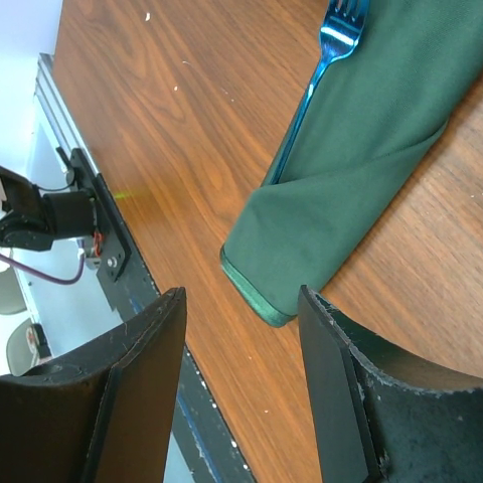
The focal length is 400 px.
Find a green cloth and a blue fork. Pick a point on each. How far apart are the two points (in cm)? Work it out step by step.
Green cloth: pixel (384, 101), depth ≈ 21.3 cm
Blue fork: pixel (340, 32), depth ≈ 20.4 cm
Difference in the image plane ≈ 4.2 cm
Depth difference = 21.3 - 20.4 = 0.9 cm
Total distance = √(difference in the image plane² + depth difference²) = √(4.2² + 0.9²) = 4.3 cm
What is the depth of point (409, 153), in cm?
20.7
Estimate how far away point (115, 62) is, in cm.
46.4
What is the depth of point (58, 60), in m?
0.59
